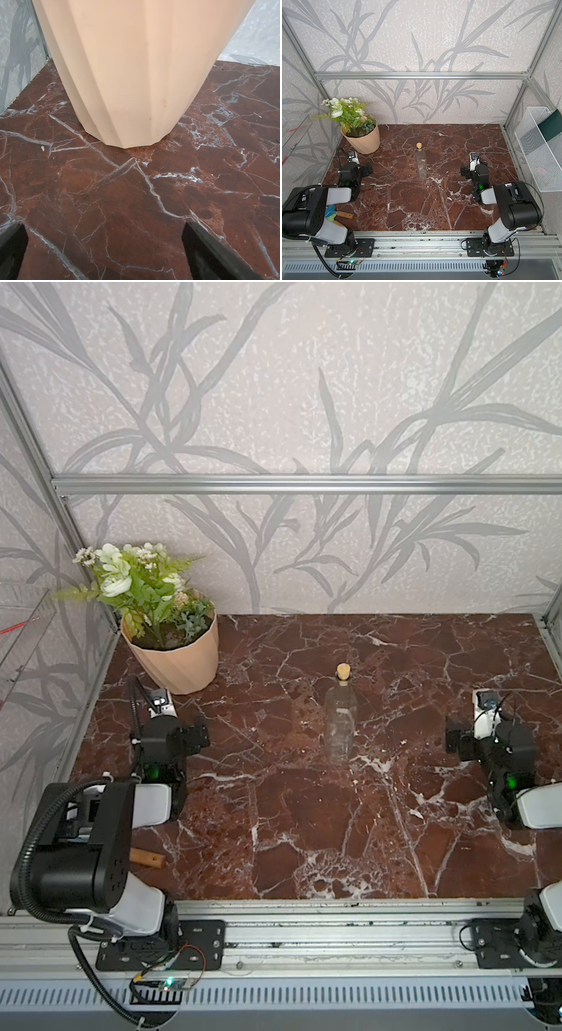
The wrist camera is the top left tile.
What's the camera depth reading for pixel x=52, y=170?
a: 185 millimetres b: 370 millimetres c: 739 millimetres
a
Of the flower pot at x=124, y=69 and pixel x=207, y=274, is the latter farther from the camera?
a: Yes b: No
b
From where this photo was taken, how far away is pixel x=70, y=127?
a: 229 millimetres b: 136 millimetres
a
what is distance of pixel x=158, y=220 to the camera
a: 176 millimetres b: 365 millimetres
a
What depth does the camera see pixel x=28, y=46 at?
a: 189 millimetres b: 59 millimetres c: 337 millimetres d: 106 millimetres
c
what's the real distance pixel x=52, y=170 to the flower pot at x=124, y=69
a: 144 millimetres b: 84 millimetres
a
